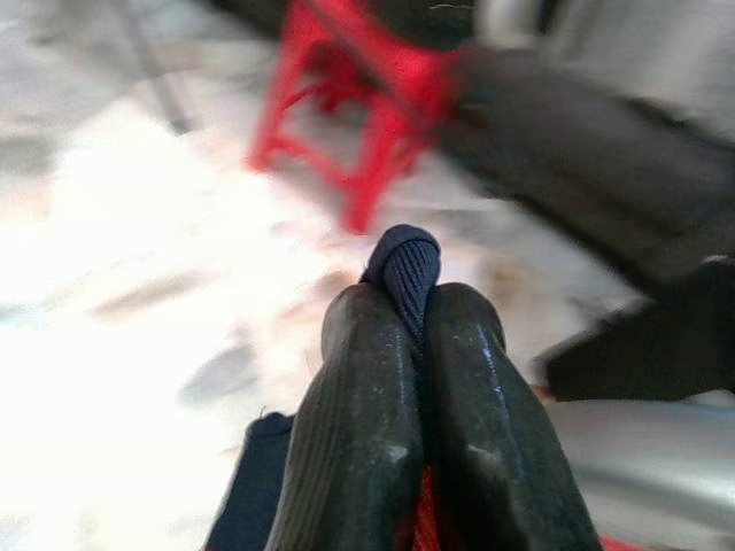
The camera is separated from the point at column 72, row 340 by 32.0 inches.
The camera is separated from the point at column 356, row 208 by 41.8 inches.
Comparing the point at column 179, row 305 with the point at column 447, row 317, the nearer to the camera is the point at column 447, row 317.
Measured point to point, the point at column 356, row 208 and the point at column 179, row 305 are 16.8 inches apart.
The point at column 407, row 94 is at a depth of 34.7 inches.
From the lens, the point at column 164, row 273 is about 36.1 inches away.
